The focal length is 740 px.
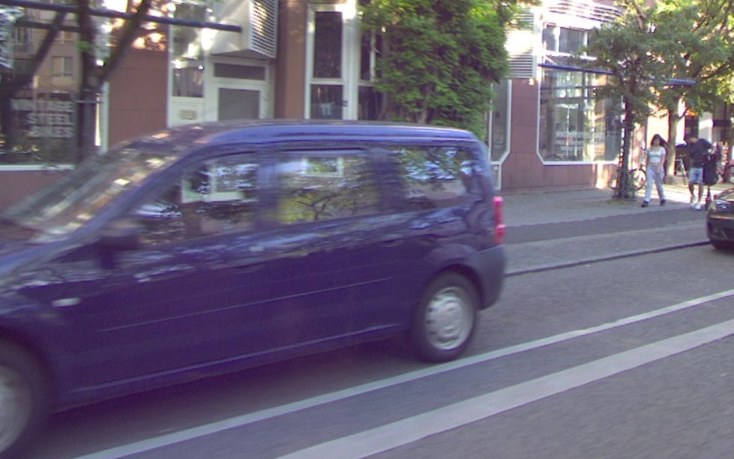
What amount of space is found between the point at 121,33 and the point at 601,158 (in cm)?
1472

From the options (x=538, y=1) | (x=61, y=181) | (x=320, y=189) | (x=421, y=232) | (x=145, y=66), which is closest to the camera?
(x=61, y=181)

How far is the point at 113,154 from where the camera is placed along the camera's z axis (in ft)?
14.8

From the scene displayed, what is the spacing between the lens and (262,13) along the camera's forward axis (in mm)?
12861

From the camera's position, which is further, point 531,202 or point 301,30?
point 531,202

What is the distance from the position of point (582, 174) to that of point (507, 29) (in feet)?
18.0

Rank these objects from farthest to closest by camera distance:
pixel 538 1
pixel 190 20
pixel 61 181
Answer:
pixel 538 1
pixel 190 20
pixel 61 181

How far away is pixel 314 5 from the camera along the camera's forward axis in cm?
1337

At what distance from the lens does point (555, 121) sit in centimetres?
2445

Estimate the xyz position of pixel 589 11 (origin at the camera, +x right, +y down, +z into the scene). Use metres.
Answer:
(6.12, -5.73, 19.71)

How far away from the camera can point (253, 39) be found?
41.0ft

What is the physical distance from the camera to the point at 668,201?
56.7 feet

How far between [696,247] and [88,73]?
8.56m

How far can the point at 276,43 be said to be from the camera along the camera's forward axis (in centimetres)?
1390

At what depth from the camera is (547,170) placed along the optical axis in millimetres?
19456

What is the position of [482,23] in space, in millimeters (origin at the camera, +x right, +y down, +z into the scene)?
(2325, -3969, 14547)

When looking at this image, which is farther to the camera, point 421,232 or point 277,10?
point 277,10

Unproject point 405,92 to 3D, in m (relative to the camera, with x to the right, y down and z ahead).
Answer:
(0.73, -2.45, 13.65)

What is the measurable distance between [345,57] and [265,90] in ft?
5.73

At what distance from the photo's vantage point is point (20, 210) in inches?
168

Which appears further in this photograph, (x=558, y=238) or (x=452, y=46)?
(x=452, y=46)

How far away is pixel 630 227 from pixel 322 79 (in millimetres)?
5975

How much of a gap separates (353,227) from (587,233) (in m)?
7.24
